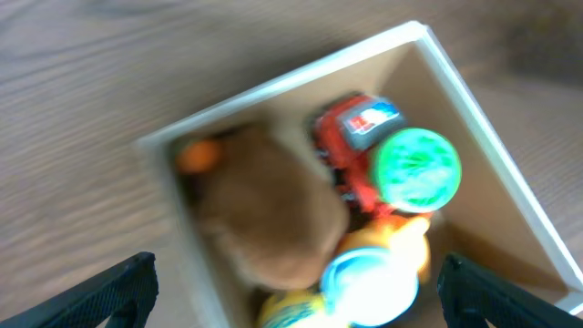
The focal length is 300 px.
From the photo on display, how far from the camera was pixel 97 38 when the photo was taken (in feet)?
0.95

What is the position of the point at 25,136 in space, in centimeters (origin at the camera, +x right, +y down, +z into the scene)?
(-24.5, -2.6, 26.6)

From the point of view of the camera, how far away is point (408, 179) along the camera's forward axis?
0.601ft

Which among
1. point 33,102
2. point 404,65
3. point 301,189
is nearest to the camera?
point 301,189

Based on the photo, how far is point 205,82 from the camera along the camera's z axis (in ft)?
0.94

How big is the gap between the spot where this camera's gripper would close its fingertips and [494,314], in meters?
0.06

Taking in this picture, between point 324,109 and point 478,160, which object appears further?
point 324,109

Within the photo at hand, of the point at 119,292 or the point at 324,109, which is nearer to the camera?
the point at 119,292

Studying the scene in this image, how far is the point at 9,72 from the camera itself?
278mm

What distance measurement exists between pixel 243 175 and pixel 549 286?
0.21 meters

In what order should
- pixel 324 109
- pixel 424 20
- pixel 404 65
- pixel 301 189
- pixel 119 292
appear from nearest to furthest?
pixel 119 292 → pixel 301 189 → pixel 404 65 → pixel 324 109 → pixel 424 20

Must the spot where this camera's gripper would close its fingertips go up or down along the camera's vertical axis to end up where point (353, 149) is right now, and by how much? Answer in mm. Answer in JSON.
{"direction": "up", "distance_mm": 44}

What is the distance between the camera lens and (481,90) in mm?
299

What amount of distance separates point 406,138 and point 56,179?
0.29m

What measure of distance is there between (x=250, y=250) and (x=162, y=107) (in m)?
0.18

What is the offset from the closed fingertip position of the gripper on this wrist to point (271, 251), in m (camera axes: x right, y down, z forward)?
(-0.013, 0.018, 0.080)

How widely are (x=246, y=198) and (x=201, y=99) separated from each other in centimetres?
14.3

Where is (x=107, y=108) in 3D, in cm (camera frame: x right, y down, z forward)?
(-17.6, -5.2, 27.6)

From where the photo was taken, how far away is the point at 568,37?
31.7 cm

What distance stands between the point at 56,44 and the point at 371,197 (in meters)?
0.33

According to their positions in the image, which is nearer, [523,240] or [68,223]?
[523,240]

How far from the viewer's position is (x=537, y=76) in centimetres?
30.6

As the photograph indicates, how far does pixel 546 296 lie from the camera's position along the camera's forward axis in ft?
0.61

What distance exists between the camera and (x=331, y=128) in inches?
8.94

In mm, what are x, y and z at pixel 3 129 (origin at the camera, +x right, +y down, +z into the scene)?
(-265, -32, 267)

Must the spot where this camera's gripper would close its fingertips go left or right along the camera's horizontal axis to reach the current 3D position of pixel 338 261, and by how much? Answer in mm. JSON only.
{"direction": "right", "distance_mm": 28}

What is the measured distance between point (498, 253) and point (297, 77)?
7.80 inches
